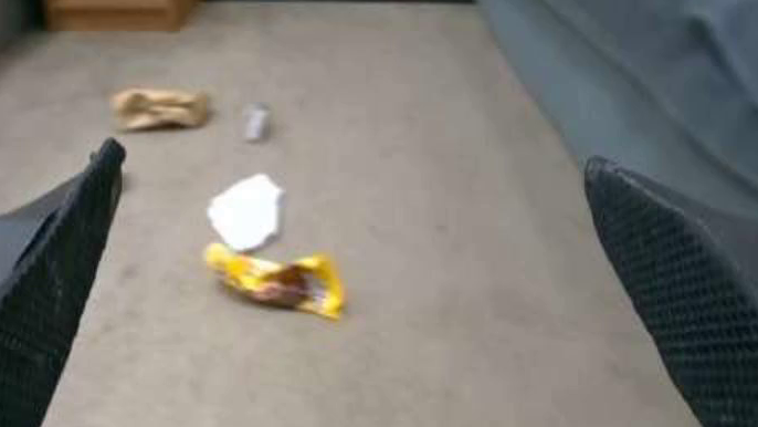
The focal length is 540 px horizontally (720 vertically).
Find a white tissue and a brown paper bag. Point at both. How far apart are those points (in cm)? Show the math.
White tissue: at (246, 210), depth ≈ 86.0 cm
Brown paper bag: at (160, 110), depth ≈ 108.9 cm
Offset in the image plane ≈ 24.9 cm
Depth offset = 108.9 - 86.0 = 22.9 cm
Distance = √(offset in the image plane² + depth offset²) = √(24.9² + 22.9²) = 33.8 cm
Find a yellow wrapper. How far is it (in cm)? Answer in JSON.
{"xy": [275, 282], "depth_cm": 70.2}
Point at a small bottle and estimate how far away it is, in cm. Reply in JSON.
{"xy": [255, 122], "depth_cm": 106.0}
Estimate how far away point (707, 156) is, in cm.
58.1
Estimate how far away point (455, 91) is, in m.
1.232
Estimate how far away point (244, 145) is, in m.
1.045
